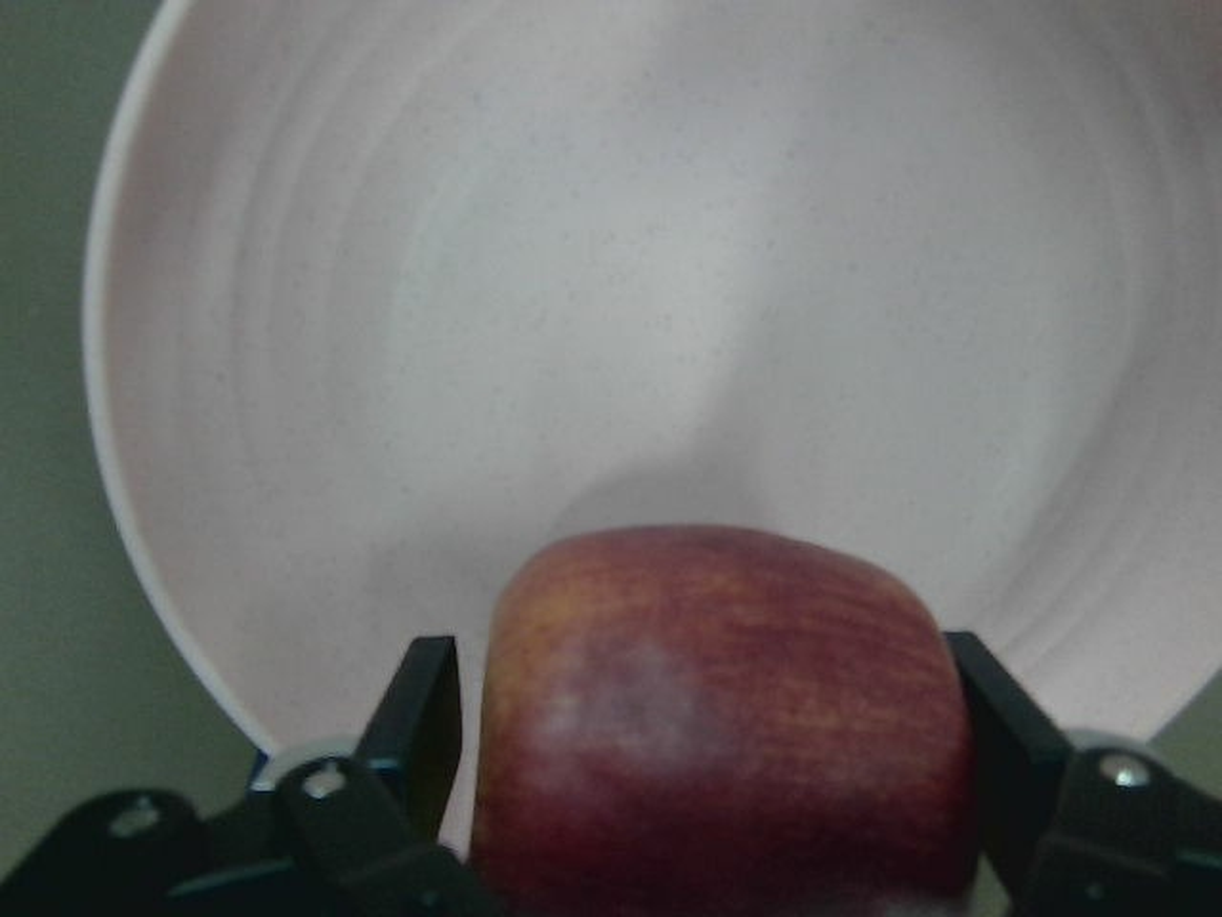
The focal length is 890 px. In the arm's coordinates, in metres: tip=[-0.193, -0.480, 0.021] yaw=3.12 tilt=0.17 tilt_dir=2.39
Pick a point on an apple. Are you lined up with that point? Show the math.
Apple: pixel (728, 730)
Spot straight below the gripper: (690, 672)
Offset right in the picture ≈ -0.003 m
Offset up in the picture ≈ 0.019 m, ignoring height (the point only appears below the landing spot because of the viewpoint)
Picture right, in the arm's axes = (cos(yaw), sin(yaw)) = (cos(3.12), sin(3.12)) = (-1.000, 0.022)
Picture up, in the arm's axes = (-sin(yaw), cos(yaw)) = (-0.022, -1.000)
Move = offset right · picture right + offset up · picture up = -0.003 · (-1.000, 0.022) + 0.019 · (-0.022, -1.000) = (0.003, -0.019) m
Goal = tip + move = (-0.193, -0.480) + (0.003, -0.019) = (-0.190, -0.499) m
Distance to move = √(0.003² + (-0.019)²) = 0.019 m
Lined up (within 0.02 m)? 0.019 < 0.02, so yes
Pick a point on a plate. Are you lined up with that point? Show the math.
Plate: pixel (461, 285)
Spot straight below the gripper: (690, 672)
Offset right in the picture ≈ -0.036 m
Offset up in the picture ≈ 0.067 m
Picture right, in the arm's axes = (cos(yaw), sin(yaw)) = (cos(3.12), sin(3.12)) = (-1.000, 0.022)
Picture up, in the arm's axes = (-sin(yaw), cos(yaw)) = (-0.022, -1.000)
Move = offset right · picture right + offset up · picture up = -0.036 · (-1.000, 0.022) + 0.067 · (-0.022, -1.000) = (0.035, -0.068) m
Goal = tip + move = (-0.193, -0.480) + (0.035, -0.068) = (-0.158, -0.548) m
Distance to move = √(0.035² + (-0.068)²) = 0.076 m
Lined up (within 0.02 m)? 0.076 ≥ 0.02, so no
